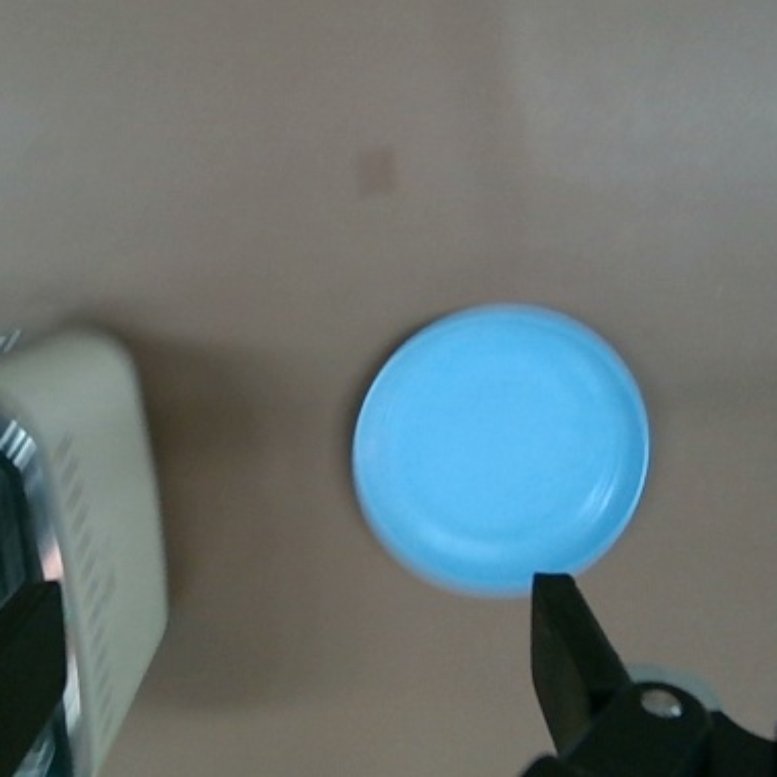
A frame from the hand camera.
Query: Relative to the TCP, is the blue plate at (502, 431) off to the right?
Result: yep
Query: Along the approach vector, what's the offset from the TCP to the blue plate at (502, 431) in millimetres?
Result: ~378 millimetres
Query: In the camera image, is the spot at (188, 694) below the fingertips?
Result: yep
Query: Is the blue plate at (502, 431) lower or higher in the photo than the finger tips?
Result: higher
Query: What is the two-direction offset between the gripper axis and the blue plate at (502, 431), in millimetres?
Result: right 113 millimetres; down 64 millimetres
